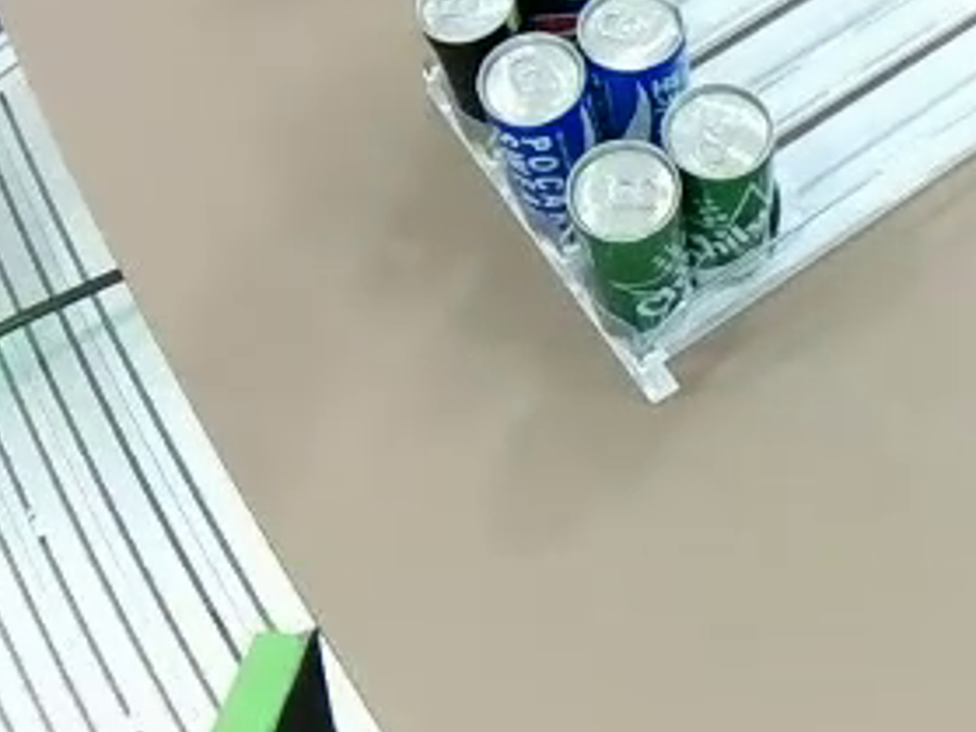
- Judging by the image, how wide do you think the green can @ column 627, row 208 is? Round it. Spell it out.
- Five centimetres
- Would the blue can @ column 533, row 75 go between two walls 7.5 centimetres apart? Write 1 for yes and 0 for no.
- 1
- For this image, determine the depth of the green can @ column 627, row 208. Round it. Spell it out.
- Fifty-six centimetres
